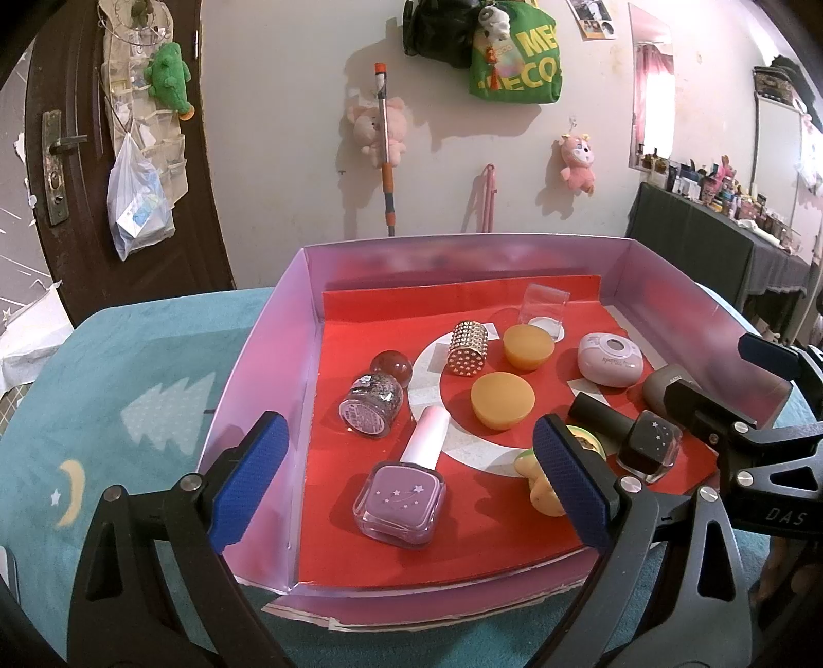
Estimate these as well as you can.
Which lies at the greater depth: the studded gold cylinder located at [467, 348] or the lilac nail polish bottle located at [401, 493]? the studded gold cylinder
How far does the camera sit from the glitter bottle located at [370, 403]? around 6.3 in
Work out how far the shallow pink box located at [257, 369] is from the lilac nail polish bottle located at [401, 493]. around 3.4 in
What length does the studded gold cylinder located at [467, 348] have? around 1.5 in
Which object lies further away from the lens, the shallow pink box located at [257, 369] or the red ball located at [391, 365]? the red ball
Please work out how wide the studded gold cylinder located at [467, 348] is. around 1.0 in
